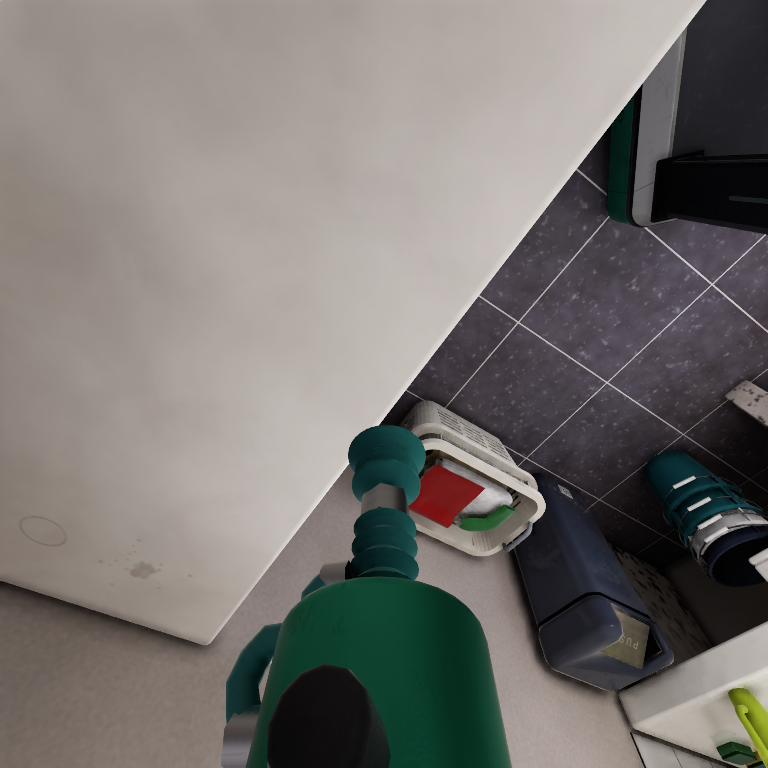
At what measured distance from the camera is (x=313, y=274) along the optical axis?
40.6 centimetres

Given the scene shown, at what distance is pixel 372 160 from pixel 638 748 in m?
1.797

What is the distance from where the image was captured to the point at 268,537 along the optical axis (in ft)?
2.015

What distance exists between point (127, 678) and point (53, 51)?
2.987ft

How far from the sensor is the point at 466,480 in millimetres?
1267

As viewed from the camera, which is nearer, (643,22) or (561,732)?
(643,22)

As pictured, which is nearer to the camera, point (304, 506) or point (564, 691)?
point (304, 506)

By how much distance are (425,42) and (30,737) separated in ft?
3.396

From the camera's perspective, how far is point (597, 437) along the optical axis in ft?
5.295

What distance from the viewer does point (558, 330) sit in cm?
138.4

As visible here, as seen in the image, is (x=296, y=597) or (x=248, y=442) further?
(x=296, y=597)

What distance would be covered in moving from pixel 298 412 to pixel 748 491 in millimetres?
2220

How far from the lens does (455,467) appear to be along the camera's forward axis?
1.280 m

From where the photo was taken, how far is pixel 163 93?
0.332 meters

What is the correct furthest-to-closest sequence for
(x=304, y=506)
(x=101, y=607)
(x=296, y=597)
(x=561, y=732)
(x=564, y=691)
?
(x=564, y=691)
(x=561, y=732)
(x=296, y=597)
(x=101, y=607)
(x=304, y=506)

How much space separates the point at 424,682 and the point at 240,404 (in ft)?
1.564

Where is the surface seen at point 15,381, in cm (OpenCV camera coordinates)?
(-46.4, -0.3, 48.0)

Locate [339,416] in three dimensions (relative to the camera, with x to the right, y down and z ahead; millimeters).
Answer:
(-58, 42, 495)

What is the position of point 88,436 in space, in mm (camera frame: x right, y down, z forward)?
(-403, 72, 521)

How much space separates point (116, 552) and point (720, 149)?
151.2 cm

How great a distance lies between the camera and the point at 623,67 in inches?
12.47

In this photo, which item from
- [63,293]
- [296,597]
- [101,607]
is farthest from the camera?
[296,597]

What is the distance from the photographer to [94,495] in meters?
0.576
